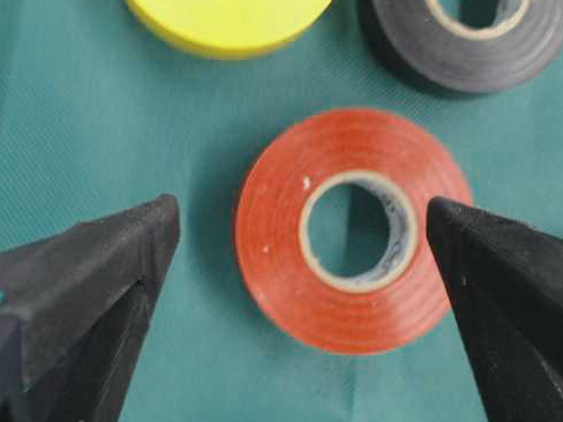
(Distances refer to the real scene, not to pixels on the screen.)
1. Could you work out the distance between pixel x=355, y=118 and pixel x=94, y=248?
~12.1 centimeters
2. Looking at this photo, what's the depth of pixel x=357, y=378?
~24.0 centimeters
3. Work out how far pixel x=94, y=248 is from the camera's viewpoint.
~12.0 centimeters
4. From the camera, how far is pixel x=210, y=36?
~21.7 centimeters
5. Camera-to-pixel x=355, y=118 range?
~22.3 centimeters
